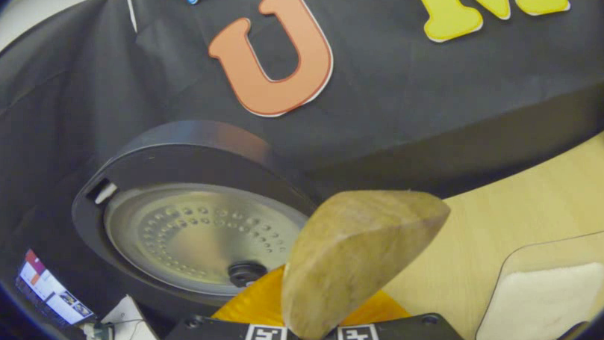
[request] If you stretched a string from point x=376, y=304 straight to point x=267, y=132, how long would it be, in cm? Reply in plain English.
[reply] The estimated distance from point x=267, y=132 to point x=376, y=304 is 56.1 cm.
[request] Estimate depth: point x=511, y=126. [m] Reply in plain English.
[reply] From where the picture was taken, point x=511, y=126 is about 0.353 m away.
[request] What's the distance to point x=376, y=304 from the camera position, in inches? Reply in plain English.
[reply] Point x=376, y=304 sits 3.4 in from the camera.
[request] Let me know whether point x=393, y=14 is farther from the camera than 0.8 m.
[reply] no
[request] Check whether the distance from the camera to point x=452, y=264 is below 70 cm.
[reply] yes
